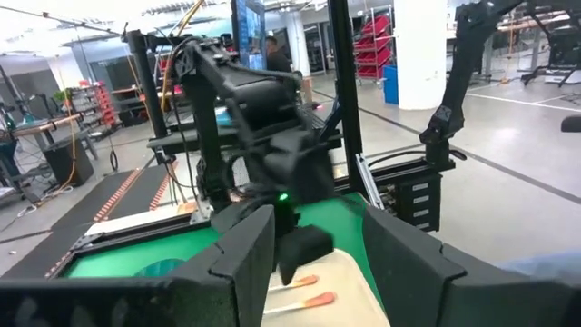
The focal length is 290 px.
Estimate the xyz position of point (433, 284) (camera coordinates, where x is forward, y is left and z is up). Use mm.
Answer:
(62, -30, -25)

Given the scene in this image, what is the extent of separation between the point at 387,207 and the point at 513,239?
1524mm

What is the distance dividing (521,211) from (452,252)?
100.09 inches

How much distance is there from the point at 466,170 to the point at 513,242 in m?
1.049

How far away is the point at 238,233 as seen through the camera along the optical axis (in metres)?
0.078

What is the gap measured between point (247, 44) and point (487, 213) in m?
2.025

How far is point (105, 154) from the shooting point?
4.798 m

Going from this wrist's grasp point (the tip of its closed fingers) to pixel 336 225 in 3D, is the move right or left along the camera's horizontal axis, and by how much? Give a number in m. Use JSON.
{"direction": "right", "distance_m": 0.088}

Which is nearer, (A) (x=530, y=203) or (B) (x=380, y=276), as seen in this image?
(B) (x=380, y=276)

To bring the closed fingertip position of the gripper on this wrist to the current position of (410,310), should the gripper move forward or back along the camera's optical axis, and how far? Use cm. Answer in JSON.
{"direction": "back", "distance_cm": 3.8}

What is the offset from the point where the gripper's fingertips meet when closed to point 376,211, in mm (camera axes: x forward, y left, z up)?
(-10, -18, 4)

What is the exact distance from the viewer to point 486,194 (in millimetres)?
2291

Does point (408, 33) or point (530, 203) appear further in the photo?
point (408, 33)

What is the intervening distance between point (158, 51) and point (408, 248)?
1235mm

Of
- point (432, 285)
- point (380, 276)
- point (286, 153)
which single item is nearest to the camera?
point (432, 285)

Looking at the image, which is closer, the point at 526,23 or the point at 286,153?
the point at 286,153

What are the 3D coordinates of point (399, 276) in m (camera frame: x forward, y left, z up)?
(0.077, -0.028, -0.029)

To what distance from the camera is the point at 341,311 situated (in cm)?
45.3

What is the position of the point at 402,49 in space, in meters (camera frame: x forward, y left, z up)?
(4.206, -1.574, 1.682)

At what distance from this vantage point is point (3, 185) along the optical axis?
3724 millimetres

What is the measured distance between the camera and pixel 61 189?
3.753 meters

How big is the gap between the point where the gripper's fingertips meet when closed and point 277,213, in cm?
27.2

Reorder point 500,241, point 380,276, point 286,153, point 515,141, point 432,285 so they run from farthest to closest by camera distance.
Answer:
point 515,141, point 500,241, point 286,153, point 380,276, point 432,285

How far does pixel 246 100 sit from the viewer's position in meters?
0.337

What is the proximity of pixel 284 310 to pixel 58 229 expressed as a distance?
323.5cm

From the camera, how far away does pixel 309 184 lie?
30.2cm

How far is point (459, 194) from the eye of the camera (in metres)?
2.359
